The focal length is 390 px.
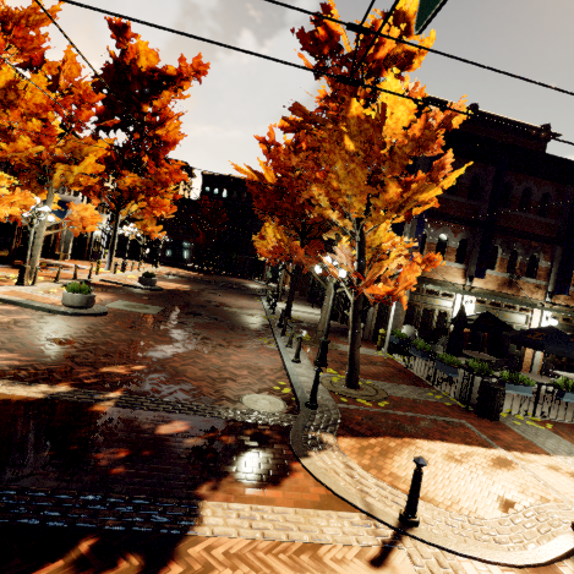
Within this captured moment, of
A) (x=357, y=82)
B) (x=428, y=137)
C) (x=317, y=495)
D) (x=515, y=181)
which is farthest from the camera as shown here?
(x=515, y=181)

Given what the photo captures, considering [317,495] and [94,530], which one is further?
[317,495]

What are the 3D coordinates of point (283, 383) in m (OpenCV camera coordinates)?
(-0.06, 2.49, 10.33)

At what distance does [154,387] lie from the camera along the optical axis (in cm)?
860

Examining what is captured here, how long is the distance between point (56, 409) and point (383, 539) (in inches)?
216

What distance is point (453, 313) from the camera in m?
16.7

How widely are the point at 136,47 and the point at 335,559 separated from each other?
95.3 feet

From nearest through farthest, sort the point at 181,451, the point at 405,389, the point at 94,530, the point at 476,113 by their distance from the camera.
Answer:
the point at 94,530
the point at 181,451
the point at 405,389
the point at 476,113

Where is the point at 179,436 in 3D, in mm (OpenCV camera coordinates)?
(-1730, 2418, 6617)

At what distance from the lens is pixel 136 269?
34.3 m

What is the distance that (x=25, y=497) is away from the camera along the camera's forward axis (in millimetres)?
4649

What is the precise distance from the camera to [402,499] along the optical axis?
5.71 metres

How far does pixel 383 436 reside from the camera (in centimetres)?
772

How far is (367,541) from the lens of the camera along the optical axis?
187 inches

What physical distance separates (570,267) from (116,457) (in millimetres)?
18144

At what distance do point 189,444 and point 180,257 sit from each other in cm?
5725

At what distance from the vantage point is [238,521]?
4.76 m

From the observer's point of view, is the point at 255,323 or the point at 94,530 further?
the point at 255,323

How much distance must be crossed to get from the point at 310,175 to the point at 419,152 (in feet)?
9.03

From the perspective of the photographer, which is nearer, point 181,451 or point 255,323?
point 181,451

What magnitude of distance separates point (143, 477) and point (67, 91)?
20.5 metres

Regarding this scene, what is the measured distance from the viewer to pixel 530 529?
540 centimetres

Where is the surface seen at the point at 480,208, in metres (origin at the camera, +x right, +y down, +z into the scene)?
(8.42, -3.43, 16.34)
